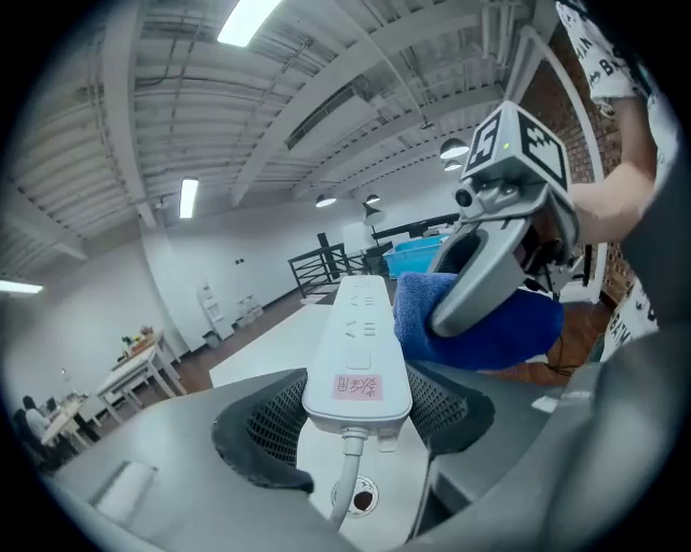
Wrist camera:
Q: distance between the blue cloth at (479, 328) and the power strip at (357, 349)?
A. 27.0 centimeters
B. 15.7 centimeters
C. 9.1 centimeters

C

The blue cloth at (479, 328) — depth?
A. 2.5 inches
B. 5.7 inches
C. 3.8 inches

C

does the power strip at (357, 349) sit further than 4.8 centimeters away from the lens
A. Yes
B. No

A

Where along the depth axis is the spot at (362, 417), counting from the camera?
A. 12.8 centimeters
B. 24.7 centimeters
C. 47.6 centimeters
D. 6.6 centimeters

D

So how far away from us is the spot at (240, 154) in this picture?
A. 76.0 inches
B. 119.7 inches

A

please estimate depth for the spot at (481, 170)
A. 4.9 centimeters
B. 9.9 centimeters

B

